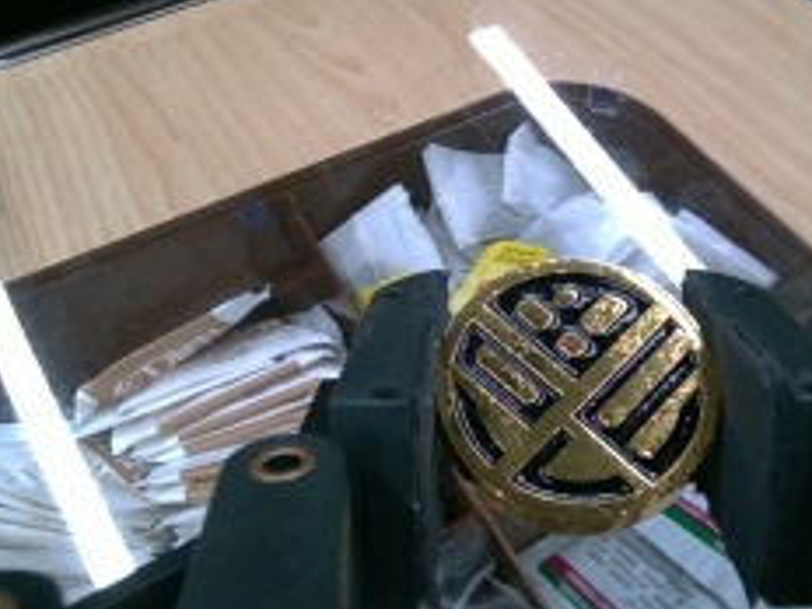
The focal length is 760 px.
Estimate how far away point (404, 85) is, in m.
0.380
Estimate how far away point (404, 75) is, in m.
0.386
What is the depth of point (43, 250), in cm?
31.0
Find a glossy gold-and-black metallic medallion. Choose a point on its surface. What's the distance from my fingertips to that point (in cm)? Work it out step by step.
Where the fingertips would meet: at (559, 320), depth ≈ 11.2 cm
Glossy gold-and-black metallic medallion: at (575, 393), depth ≈ 8.7 cm
Forward = object depth - fingertip depth = 8.7 - 11.2 = -2.5 cm
Right of the fingertips ≈ 0.0 cm
Down from the fingertips ≈ 0.7 cm
Total distance = √(forward² + right² + down²) = √((-2.5)² + 0.0² + 0.7²) = 2.6 cm
